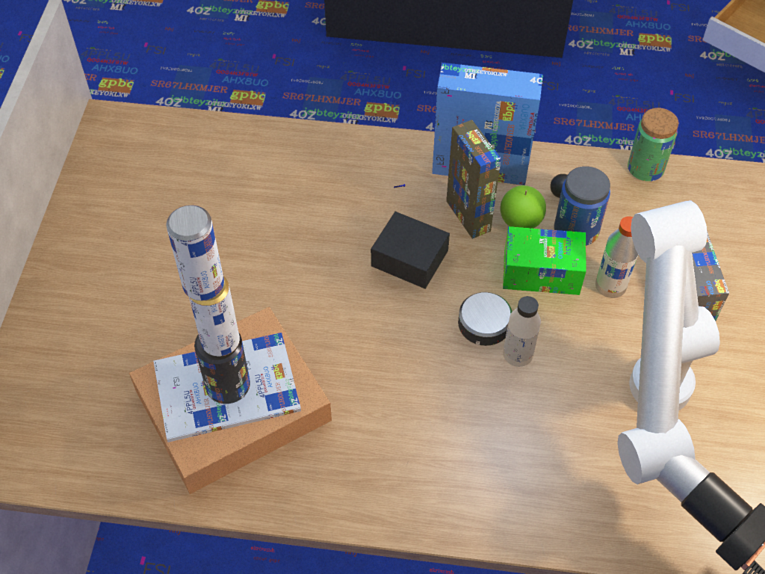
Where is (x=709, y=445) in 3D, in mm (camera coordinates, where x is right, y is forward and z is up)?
(489, 1606, -237)

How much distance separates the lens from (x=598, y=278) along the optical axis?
174.5cm

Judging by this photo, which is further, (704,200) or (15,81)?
(704,200)

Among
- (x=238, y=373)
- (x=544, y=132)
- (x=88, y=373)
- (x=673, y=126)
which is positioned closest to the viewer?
(x=238, y=373)

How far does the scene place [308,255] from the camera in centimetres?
180.3

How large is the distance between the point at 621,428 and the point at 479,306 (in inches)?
11.36

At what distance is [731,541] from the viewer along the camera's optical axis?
136.7cm

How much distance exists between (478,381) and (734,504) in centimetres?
43.3

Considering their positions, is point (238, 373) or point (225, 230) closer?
point (238, 373)

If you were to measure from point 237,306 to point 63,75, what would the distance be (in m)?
0.53

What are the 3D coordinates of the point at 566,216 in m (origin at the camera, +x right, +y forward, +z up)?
(0.302, 1.762, 0.116)

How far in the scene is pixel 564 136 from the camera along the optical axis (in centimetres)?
299.0

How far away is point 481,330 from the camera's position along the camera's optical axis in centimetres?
167.9

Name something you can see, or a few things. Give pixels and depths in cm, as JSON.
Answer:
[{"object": "bottle", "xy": [617, 261], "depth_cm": 167.6}, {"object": "can", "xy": [484, 318], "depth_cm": 169.1}]

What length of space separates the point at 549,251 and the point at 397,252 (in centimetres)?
24.5

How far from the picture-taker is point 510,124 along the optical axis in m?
1.77

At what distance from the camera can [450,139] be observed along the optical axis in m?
1.82

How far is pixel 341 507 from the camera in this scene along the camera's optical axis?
154.9 centimetres
